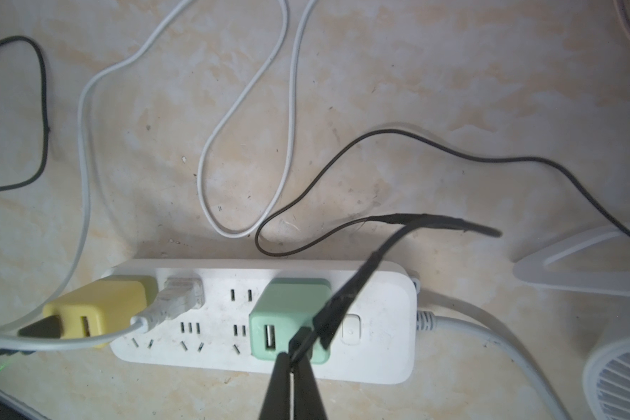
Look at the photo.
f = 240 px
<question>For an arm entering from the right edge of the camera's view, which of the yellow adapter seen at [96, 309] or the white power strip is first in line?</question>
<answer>The white power strip</answer>
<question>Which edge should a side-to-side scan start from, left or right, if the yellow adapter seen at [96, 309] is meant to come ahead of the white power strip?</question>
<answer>Left</answer>
